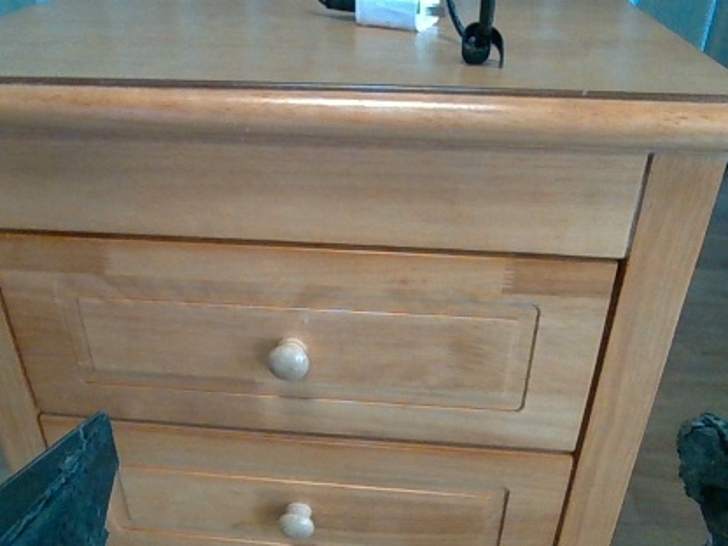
Query: Find the depth of the whole drawer at 464,349. Use millimetres. Format: JSON
Result: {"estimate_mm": 438}
Query: I need to center on the whole drawer at 464,349. Shift left or right? Format: JSON
Result: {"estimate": "right"}
